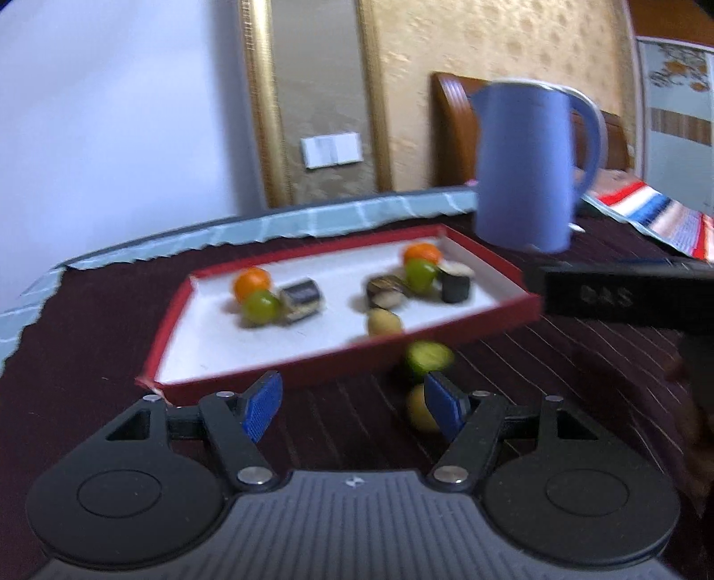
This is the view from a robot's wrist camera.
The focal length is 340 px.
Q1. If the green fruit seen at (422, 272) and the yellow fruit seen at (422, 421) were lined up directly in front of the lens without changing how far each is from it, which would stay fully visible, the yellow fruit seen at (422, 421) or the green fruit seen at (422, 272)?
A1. the yellow fruit

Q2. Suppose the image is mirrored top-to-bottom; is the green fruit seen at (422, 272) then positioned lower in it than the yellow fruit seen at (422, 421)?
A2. yes

